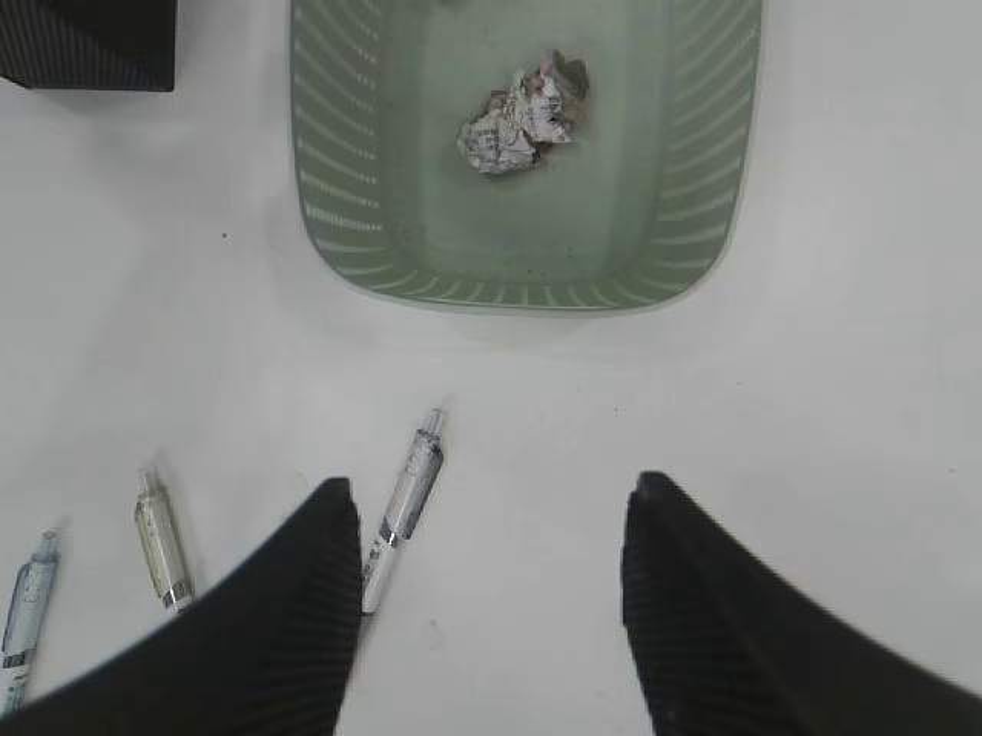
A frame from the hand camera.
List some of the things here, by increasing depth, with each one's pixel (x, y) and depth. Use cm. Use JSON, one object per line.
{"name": "black box", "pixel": [111, 45], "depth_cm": 29.0}
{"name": "crumpled wrapper", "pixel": [542, 109], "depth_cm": 31.4}
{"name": "green plastic bin", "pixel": [632, 215], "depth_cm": 33.1}
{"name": "pen", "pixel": [415, 483], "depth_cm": 33.5}
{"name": "pen", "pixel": [164, 557], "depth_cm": 34.0}
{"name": "pen", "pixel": [34, 583], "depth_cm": 34.4}

